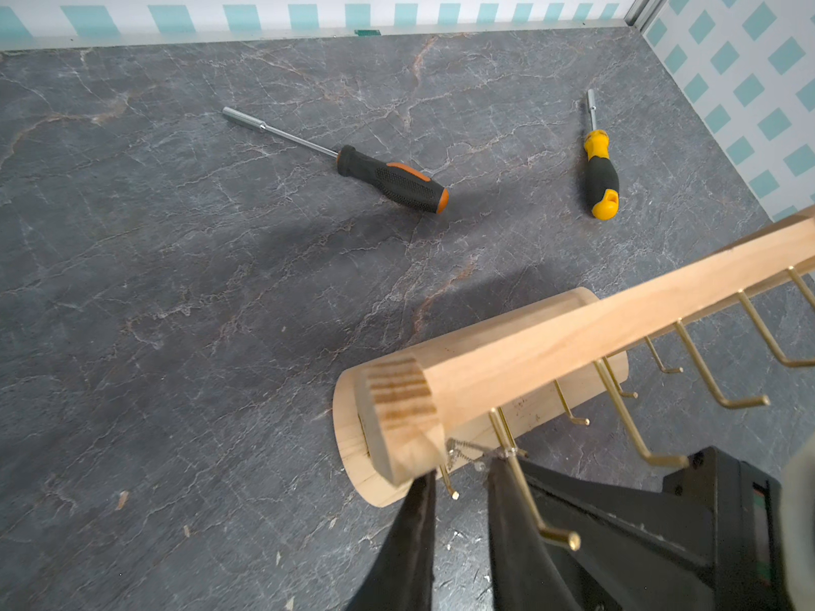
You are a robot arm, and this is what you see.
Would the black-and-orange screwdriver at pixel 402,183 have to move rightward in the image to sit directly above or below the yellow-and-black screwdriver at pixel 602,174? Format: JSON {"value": "yes"}
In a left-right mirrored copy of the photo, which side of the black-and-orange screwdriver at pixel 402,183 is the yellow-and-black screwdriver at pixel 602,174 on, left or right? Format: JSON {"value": "left"}
